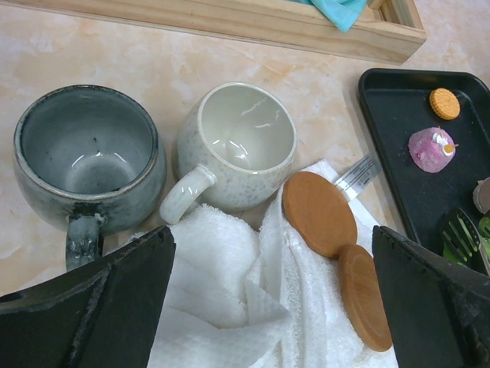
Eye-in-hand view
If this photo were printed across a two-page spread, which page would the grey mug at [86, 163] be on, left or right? left
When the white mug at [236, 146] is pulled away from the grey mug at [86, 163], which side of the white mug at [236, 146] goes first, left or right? right
